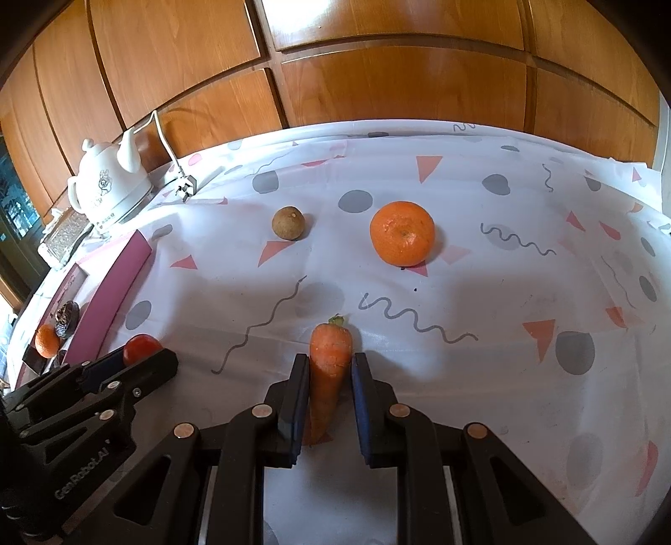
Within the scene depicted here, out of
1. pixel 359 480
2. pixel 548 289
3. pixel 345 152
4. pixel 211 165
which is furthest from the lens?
pixel 211 165

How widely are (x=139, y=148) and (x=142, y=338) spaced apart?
53.6 cm

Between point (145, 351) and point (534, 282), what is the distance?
0.25 meters

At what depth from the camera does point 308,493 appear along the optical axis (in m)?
0.08

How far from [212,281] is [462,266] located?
176 mm

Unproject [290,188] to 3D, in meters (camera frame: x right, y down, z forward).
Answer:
(-0.039, -0.104, 0.242)

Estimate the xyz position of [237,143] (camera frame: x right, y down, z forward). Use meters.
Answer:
(-0.143, -0.233, 0.338)

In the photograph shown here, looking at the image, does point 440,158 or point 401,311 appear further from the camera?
point 440,158

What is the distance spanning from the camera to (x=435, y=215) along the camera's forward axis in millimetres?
188

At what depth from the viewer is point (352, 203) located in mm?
215

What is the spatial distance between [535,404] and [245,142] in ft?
1.46

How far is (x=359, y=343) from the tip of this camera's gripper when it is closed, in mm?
17

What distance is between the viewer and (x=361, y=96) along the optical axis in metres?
0.29

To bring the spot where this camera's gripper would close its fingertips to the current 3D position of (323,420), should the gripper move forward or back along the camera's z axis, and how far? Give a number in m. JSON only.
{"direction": "back", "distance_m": 0.025}

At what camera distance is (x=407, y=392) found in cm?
10.9

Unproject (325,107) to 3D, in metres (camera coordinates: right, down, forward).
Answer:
(-0.005, -0.275, 0.313)

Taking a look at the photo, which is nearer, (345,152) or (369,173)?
(369,173)

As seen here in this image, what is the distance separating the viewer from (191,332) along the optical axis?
151mm

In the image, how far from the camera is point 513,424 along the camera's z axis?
3.32 inches

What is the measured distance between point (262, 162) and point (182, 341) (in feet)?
0.91

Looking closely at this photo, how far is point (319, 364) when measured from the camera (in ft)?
0.37

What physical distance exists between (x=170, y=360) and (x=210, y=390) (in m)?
0.03

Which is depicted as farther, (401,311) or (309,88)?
(309,88)

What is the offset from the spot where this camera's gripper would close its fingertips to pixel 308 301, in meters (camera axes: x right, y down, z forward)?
(-0.014, -0.031, 0.026)

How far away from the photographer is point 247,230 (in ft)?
0.71

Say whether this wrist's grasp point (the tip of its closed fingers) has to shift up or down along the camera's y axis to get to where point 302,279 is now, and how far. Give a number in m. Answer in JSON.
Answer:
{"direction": "up", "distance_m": 0.044}

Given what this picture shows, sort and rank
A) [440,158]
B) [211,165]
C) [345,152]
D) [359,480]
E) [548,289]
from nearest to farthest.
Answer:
[359,480] → [548,289] → [440,158] → [345,152] → [211,165]
